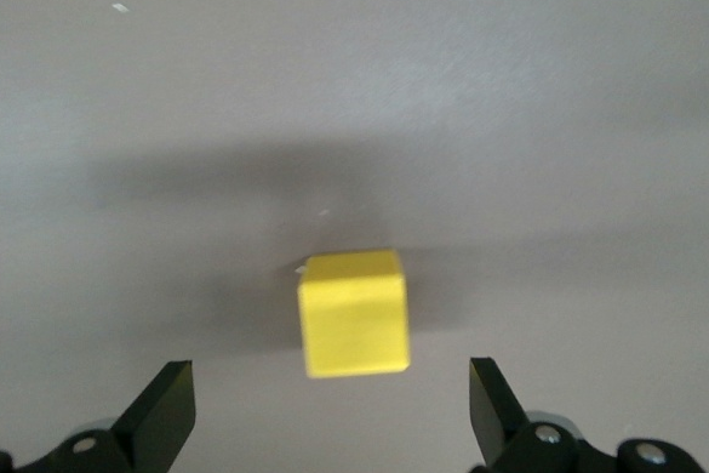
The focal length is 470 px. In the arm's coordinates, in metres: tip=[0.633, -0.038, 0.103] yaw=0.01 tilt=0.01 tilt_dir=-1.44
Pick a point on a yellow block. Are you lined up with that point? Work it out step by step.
Yellow block: at (350, 292)
Where the gripper would land: (339, 297)
Offset right in the image: about 0.005 m
Offset up in the image: about 0.002 m
Image right, in the arm's axes = (cos(yaw), sin(yaw)) = (cos(0.01), sin(0.01)) = (1.000, 0.010)
Image up, in the arm's axes = (-sin(yaw), cos(yaw)) = (-0.010, 1.000)
Move = offset right * image right + offset up * image up = 0.005 * (1.000, 0.010) + 0.002 * (-0.010, 1.000) = (0.005, 0.002) m
Target = tip + move = (0.633, -0.038) + (0.005, 0.002) = (0.638, -0.036) m
Distance to move = sqrt(0.005^2 + 0.002^2) = 0.005 m
Lined up (within 0.02 m)? 0.005 < 0.02, so yes
